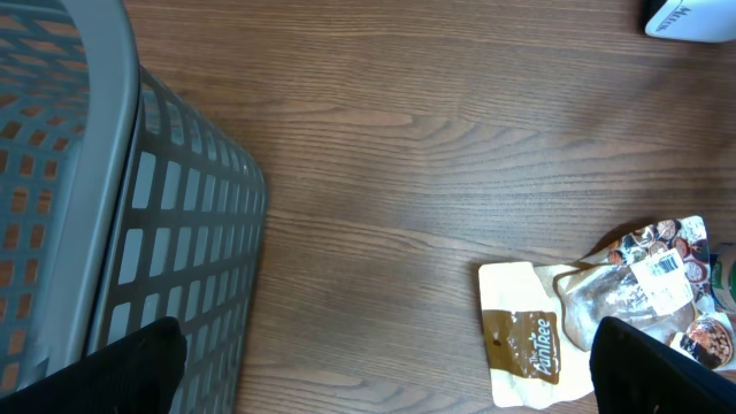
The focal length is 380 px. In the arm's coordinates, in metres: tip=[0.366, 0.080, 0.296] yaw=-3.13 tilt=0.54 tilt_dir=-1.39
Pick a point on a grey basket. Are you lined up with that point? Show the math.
Grey basket: at (133, 201)
Spot straight below the gripper: (395, 262)
Gap right in the image: about -0.112 m
Gap up in the image: about 0.040 m
Image right, in the arm's axes = (cos(yaw), sin(yaw)) = (cos(-3.13), sin(-3.13)) = (-1.000, -0.012)
Image up, in the arm's axes = (-sin(yaw), cos(yaw)) = (0.012, -1.000)
Move = gap right * image right + gap up * image up = -0.112 * (-1.000, -0.012) + 0.040 * (0.012, -1.000) = (0.112, -0.039) m
Goal = tip + move = (0.366, 0.080) + (0.112, -0.039) = (0.478, 0.041) m
Distance to move = sqrt(0.112^2 + (-0.039)^2) = 0.119 m
Lined up (within 0.02 m)? 0.119 >= 0.02, so no
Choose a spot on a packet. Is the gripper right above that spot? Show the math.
Packet: at (639, 282)
Spot straight below the gripper: (395, 262)
Gap right in the image: about 0.222 m
Gap up in the image: about -0.012 m
Image right, in the arm's axes = (cos(yaw), sin(yaw)) = (cos(-3.13), sin(-3.13)) = (-1.000, -0.012)
Image up, in the arm's axes = (-sin(yaw), cos(yaw)) = (0.012, -1.000)
Move = gap right * image right + gap up * image up = 0.222 * (-1.000, -0.012) + (-0.012) * (0.012, -1.000) = (-0.222, 0.009) m
Goal = tip + move = (0.366, 0.080) + (-0.222, 0.009) = (0.144, 0.089) m
Distance to move = sqrt((-0.222)^2 + 0.009^2) = 0.222 m
Lined up (within 0.02 m)? 0.222 >= 0.02, so no
